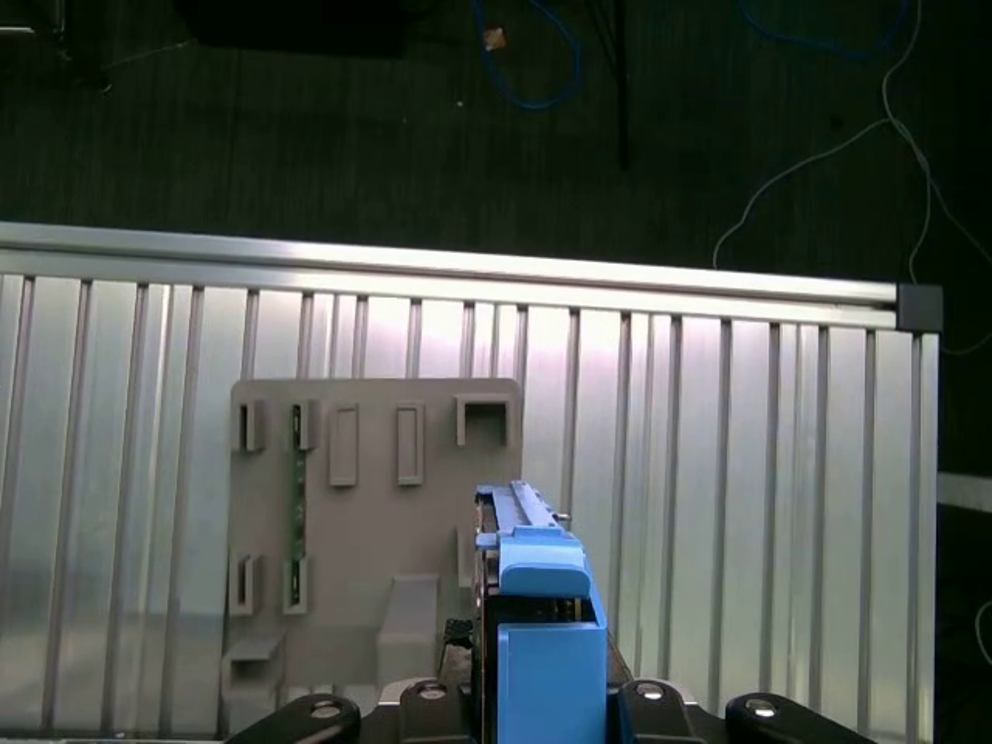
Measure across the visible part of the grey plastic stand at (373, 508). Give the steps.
Physical size ≈ 22.9 cm
Endpoints: (366, 702), (378, 380)
Size in pixels = √((378 − 366)² + (702 − 380)²) = 322 px
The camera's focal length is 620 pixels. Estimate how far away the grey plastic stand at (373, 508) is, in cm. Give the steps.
Depth = focal length × physical size / size in pixels = 620 × 22.9 / 322 = 44.1 cm
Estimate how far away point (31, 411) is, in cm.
43.0
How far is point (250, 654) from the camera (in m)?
0.392
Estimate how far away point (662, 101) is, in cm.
134.1
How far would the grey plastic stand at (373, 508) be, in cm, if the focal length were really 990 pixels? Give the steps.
Depth = focal length × physical size / size in pixels = 990 × 22.9 / 322 = 70.4 cm
